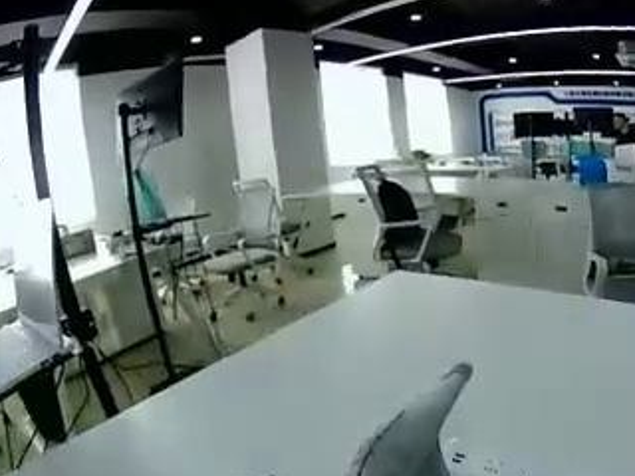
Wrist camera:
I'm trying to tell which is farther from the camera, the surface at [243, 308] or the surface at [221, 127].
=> surface at [221, 127]
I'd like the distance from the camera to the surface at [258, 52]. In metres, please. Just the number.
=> 4.23
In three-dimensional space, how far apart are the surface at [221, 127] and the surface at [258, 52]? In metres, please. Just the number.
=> 1.13
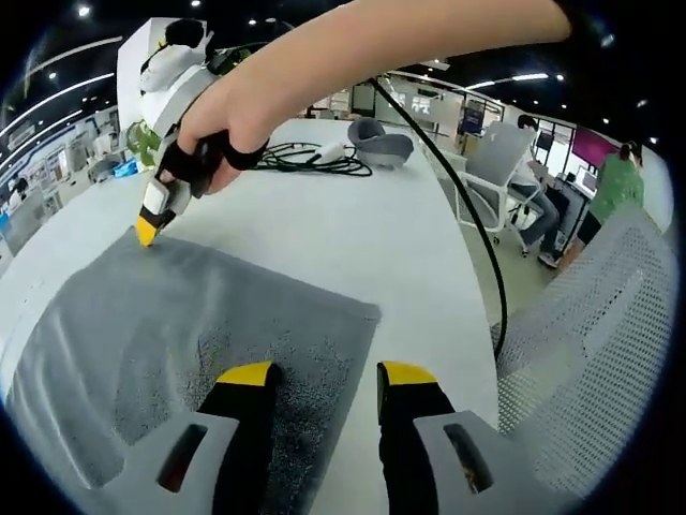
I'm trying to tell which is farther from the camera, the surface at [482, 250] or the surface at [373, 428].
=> surface at [482, 250]
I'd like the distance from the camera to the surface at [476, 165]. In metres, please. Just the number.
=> 1.10
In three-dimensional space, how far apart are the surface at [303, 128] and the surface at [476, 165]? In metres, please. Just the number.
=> 1.02
